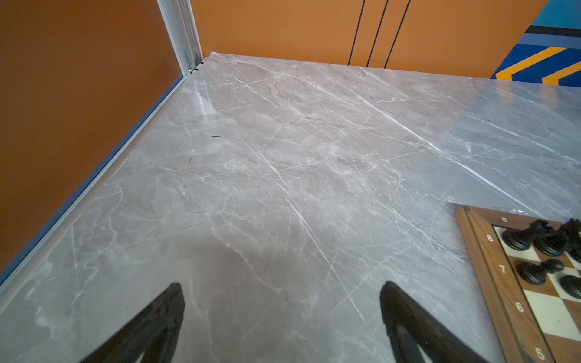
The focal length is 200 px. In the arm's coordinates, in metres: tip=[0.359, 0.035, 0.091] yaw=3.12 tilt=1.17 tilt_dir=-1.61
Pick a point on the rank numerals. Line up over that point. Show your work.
Rank numerals: pixel (502, 268)
Spot straight below the gripper: (278, 321)
Offset right in the image: about 0.179 m
Offset up in the image: about 0.030 m
Image right, in the arm's axes = (cos(yaw), sin(yaw)) = (cos(3.12), sin(3.12)) = (-1.000, 0.022)
Image up, in the arm's axes = (-sin(yaw), cos(yaw)) = (-0.022, -1.000)
Move = offset right * image right + offset up * image up = 0.179 * (-1.000, 0.022) + 0.030 * (-0.022, -1.000) = (-0.180, -0.026) m
Target = tip + move = (0.359, 0.035) + (-0.180, -0.026) = (0.179, 0.009) m
Distance to move = sqrt((-0.180)^2 + (-0.026)^2) = 0.182 m
Already lined up (within 0.02 m)? 0.182 >= 0.02, so no
